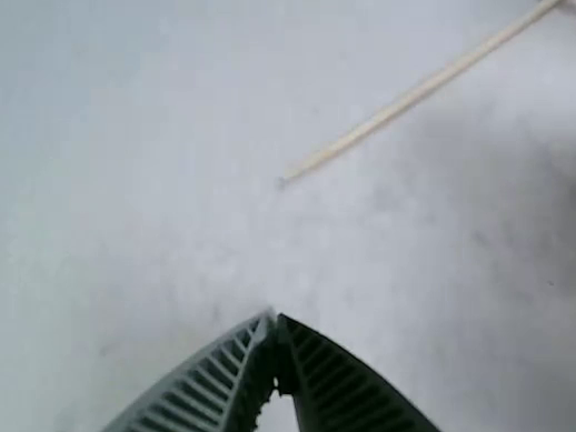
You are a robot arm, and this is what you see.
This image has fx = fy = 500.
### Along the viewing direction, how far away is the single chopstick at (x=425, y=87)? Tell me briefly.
The single chopstick at (x=425, y=87) lies at roughly 9.7 in from the camera.

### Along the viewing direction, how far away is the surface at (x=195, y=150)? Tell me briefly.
The surface at (x=195, y=150) lies at roughly 10.6 in from the camera.

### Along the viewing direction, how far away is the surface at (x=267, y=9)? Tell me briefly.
The surface at (x=267, y=9) lies at roughly 12.1 in from the camera.

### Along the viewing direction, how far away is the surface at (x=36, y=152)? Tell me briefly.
The surface at (x=36, y=152) lies at roughly 12.0 in from the camera.

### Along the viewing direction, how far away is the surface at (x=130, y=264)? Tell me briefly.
The surface at (x=130, y=264) lies at roughly 9.7 in from the camera.

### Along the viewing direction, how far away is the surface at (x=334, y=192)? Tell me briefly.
The surface at (x=334, y=192) lies at roughly 9.1 in from the camera.

